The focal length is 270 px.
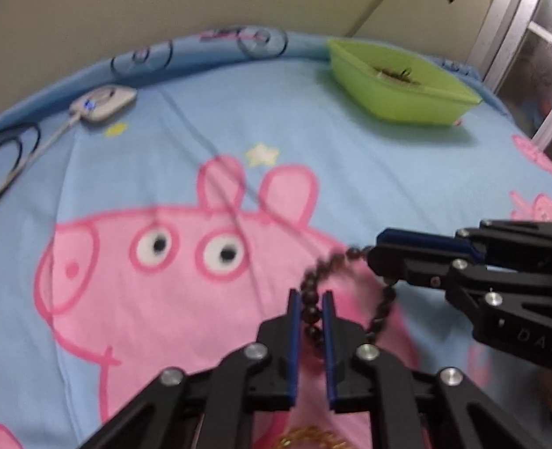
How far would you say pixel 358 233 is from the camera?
0.556 ft

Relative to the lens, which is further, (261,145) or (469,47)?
(469,47)

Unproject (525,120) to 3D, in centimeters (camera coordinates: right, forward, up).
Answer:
(61.6, 42.7, 27.9)

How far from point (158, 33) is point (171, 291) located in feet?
1.06

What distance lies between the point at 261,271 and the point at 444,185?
18.0 centimetres

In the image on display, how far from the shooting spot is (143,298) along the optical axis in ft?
0.44

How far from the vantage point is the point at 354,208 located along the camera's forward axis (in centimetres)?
18.2

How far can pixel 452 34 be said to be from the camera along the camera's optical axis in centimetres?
39.4

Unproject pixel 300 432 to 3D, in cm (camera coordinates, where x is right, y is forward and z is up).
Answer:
(0.8, 9.9, -9.6)

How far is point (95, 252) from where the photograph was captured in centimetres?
14.7

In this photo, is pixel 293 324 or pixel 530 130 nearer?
pixel 293 324

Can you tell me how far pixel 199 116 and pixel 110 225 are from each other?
0.13 meters

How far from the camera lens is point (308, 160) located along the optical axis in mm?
207

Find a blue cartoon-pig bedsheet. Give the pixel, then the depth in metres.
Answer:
(349,169), 0.206 metres

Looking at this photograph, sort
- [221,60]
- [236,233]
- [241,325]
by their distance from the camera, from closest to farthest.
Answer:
[241,325] → [236,233] → [221,60]

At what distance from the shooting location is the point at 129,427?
47 mm

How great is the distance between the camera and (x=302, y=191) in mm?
188

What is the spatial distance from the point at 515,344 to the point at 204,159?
21.9cm

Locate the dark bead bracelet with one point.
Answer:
[382, 306]
